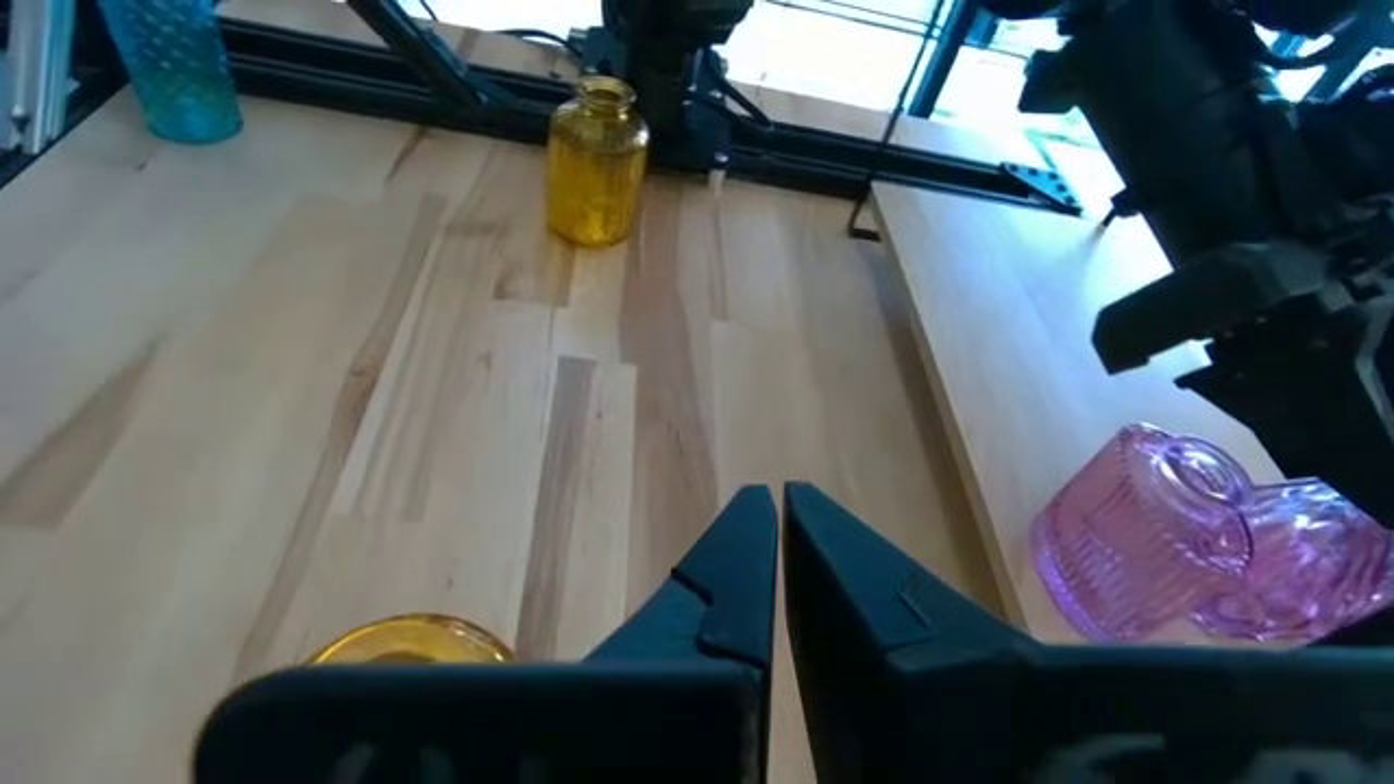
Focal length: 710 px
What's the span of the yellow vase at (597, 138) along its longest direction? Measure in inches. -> Estimated 4.0 in.
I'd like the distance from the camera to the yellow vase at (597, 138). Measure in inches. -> The yellow vase at (597, 138) sits about 16.6 in away.
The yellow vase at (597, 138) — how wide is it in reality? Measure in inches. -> Around 2.4 in across.
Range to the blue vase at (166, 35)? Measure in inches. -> About 16.3 in.
